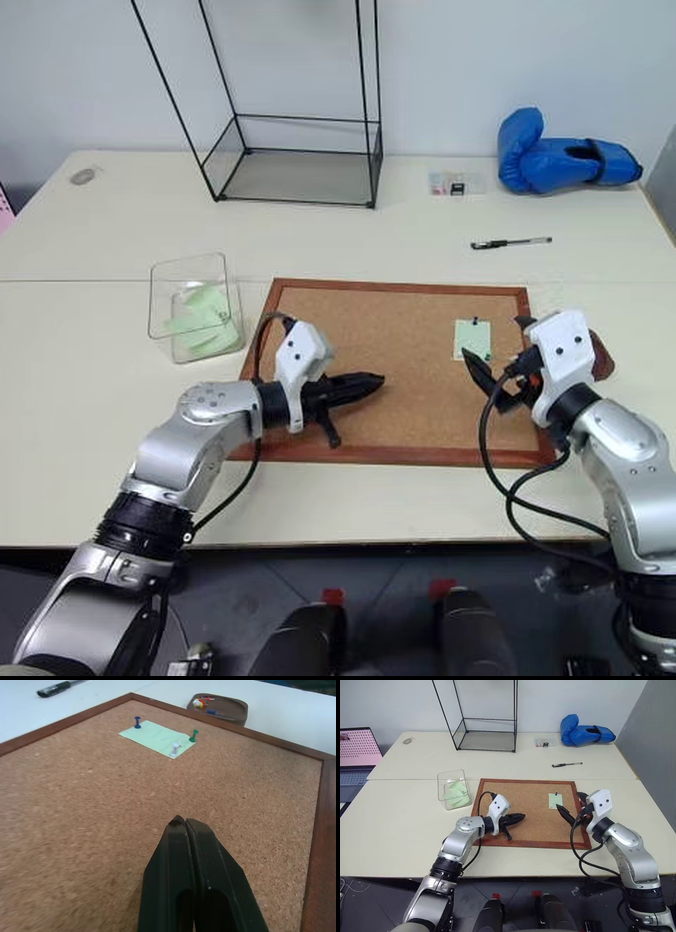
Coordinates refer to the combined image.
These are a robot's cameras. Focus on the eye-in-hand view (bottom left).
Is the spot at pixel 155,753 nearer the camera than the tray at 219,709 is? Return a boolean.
True
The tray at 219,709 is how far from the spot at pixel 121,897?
About 296 mm.
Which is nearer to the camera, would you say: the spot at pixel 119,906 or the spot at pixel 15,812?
The spot at pixel 119,906.
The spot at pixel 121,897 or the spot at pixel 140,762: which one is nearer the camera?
The spot at pixel 121,897.
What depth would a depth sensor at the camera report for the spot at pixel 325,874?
About 125 mm.
